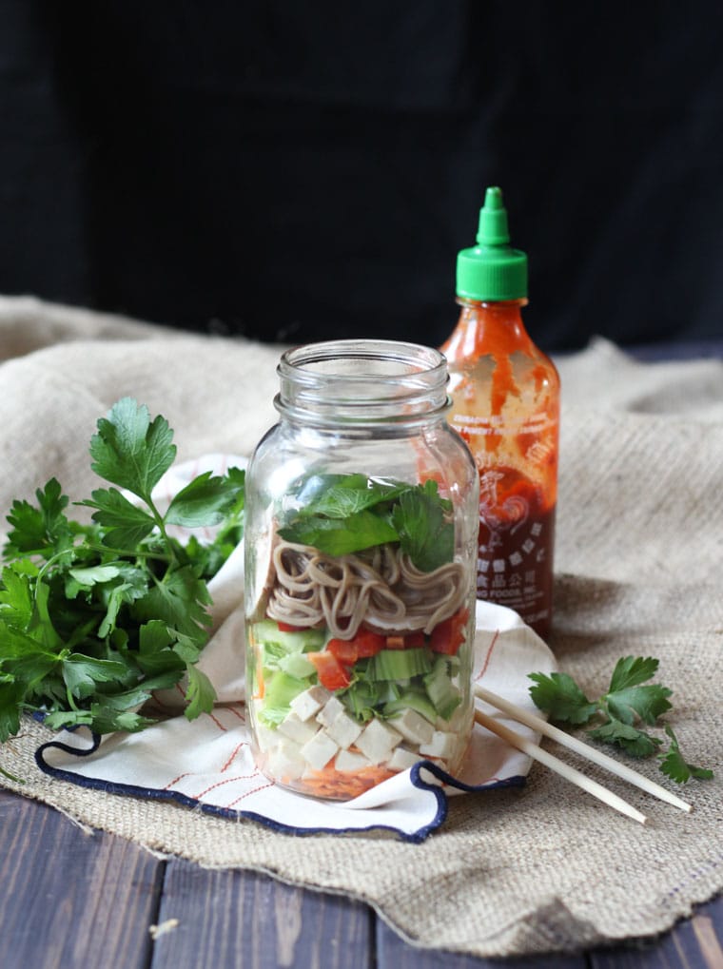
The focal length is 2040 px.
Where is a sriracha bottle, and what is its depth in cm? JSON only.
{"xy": [507, 419], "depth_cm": 96.3}
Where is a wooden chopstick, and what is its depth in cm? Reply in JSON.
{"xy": [580, 748], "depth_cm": 85.7}
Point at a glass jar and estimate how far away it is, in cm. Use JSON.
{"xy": [361, 569], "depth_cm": 80.9}
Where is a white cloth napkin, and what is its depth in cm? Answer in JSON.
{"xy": [225, 733], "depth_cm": 89.5}
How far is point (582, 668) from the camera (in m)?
0.983
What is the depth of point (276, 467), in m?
0.845
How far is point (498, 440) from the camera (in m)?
0.965
